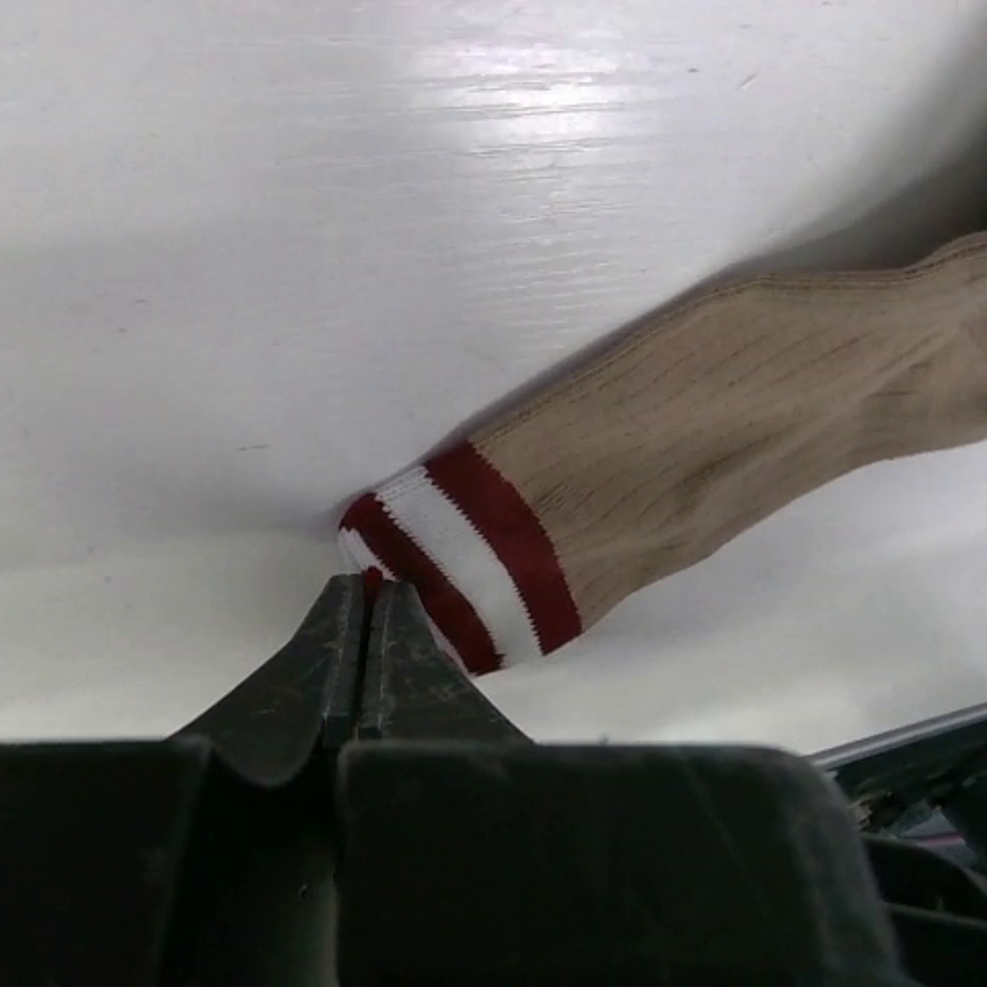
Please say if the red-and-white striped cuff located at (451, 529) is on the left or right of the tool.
Right, I think.

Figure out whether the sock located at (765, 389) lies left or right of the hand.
For the sock located at (765, 389), it's right.

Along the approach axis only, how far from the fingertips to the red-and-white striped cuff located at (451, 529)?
About 1.1 centimetres.

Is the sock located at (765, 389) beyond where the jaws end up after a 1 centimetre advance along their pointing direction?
yes

